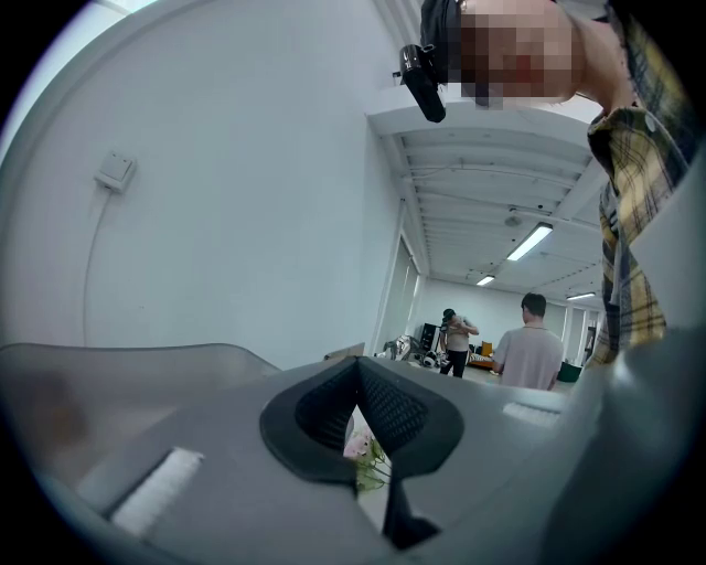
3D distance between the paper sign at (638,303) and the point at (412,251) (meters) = not in frame
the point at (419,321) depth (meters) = 4.50
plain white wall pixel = (222,167)
